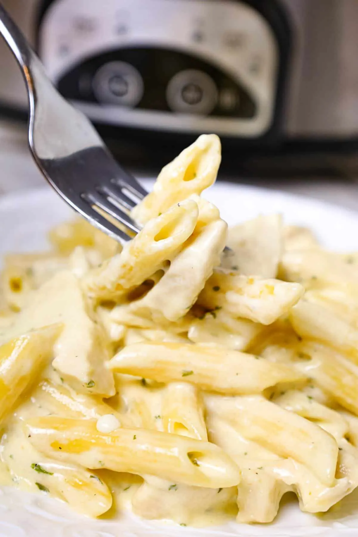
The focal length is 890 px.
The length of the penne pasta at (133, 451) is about 2 in.
